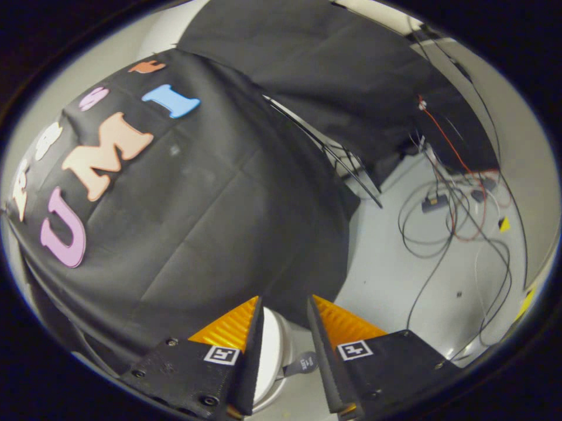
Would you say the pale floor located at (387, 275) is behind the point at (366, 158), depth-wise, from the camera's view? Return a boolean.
false

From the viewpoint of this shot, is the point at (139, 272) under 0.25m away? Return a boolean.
false

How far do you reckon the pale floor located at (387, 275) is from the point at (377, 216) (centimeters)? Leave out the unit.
35.4

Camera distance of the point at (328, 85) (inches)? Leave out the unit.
29.6

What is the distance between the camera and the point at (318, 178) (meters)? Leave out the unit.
0.810

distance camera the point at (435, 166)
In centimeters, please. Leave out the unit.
64.7

